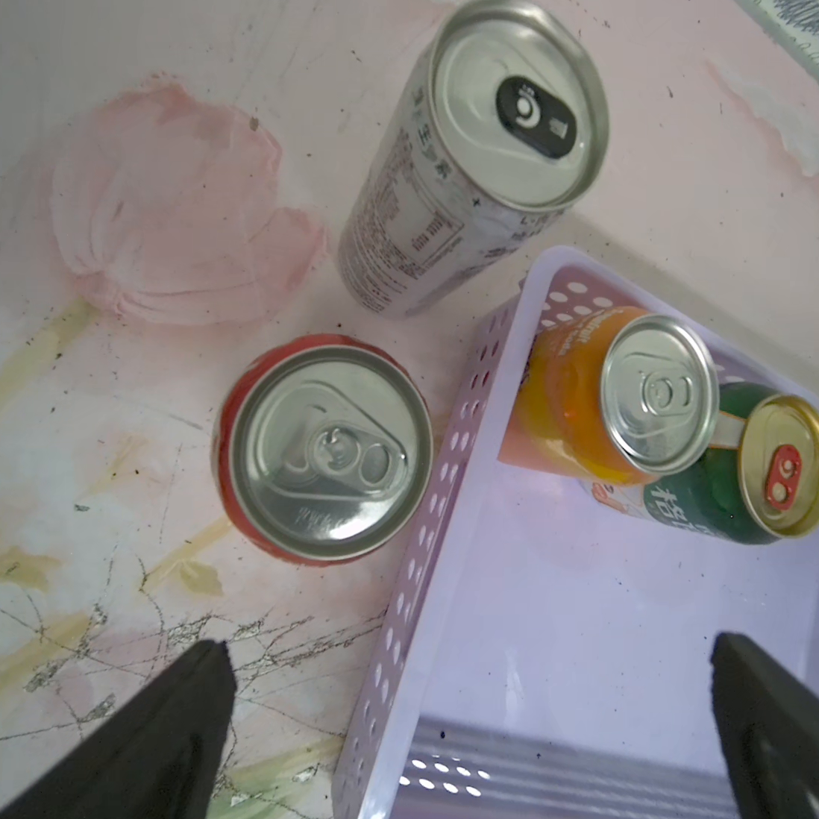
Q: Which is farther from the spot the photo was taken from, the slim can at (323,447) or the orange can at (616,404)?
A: Given the slim can at (323,447) and the orange can at (616,404), the farther one from the lens is the orange can.
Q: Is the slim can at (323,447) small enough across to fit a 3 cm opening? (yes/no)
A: No
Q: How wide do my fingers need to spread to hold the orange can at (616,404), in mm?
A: The real width of the orange can at (616,404) is roughly 73 mm.
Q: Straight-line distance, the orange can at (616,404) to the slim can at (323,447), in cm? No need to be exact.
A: Measured point to point, the orange can at (616,404) and the slim can at (323,447) are 10 cm apart.
